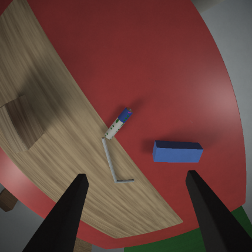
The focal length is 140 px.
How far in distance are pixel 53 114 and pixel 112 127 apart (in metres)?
0.081

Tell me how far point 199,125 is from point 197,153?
0.120ft

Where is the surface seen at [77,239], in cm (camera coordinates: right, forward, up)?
(-72.7, 149.4, -162.3)

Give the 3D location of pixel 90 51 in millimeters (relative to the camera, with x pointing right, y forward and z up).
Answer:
(-40, 135, 80)

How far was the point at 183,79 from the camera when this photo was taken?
5.65 inches

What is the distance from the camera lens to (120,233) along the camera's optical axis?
321mm

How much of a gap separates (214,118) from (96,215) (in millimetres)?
306

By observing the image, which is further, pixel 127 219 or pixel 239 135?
pixel 127 219

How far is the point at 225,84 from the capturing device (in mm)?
141

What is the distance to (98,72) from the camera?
14.5cm

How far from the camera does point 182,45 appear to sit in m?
0.127

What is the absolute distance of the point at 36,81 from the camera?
0.491ft

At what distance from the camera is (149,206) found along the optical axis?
0.248 m

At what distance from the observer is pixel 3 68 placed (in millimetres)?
140

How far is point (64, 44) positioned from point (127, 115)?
4.32 inches

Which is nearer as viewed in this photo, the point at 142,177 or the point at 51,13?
the point at 51,13
